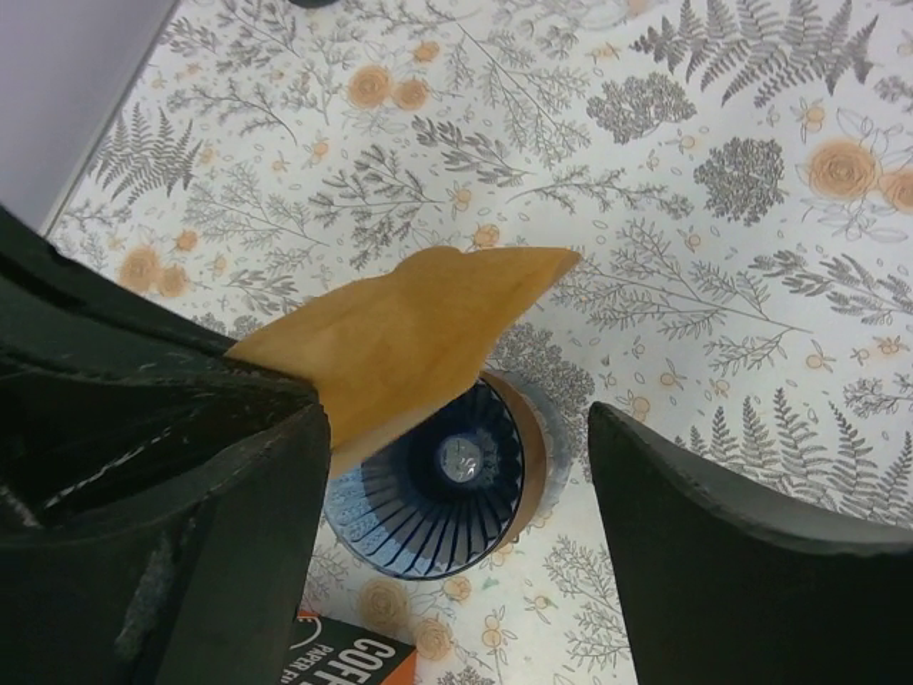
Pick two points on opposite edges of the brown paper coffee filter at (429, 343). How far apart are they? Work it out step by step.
True size ≈ 4.1 cm
Edges: (383, 275), (462, 393)
Apparent size = sqrt((462 - 383)^2 + (393 - 275)^2) = 142 px
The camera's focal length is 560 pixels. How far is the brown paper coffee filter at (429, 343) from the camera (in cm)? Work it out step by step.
Depth = focal length * true size / apparent size = 560 * 4.1 / 142 = 16.2 cm
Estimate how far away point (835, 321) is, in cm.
34.8
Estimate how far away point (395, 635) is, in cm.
38.9
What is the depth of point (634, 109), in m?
0.405
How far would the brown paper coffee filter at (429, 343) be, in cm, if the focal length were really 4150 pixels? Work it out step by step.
Depth = focal length * true size / apparent size = 4150 * 4.1 / 142 = 119.8 cm
